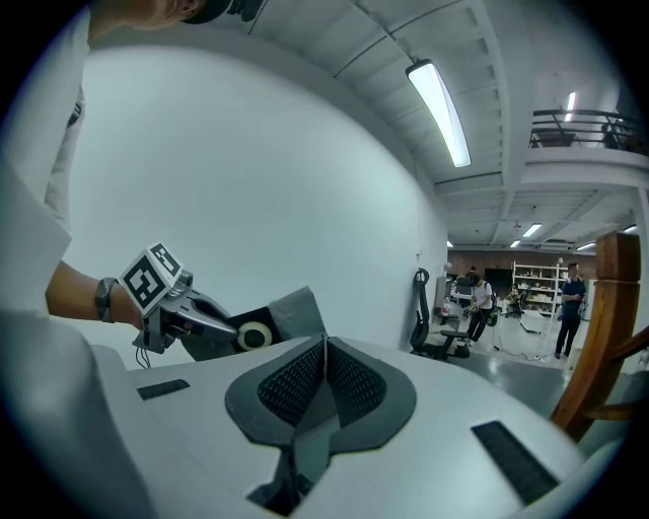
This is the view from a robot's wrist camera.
Which of these two is further from the camera: the point at (374, 144), the point at (240, 189)? Answer: The point at (374, 144).
What distance is the point at (218, 159) from the camera at? Answer: 0.431 m.
Is the camera more than 0.25 m away from the point at (276, 218)? (yes/no) Answer: Yes.
Looking from the camera, how much further away is the point at (439, 210) than the point at (298, 223)? Answer: 1.572 m.
Compute the depth of the point at (207, 142) in camera coordinates. Answer: 0.393 m.
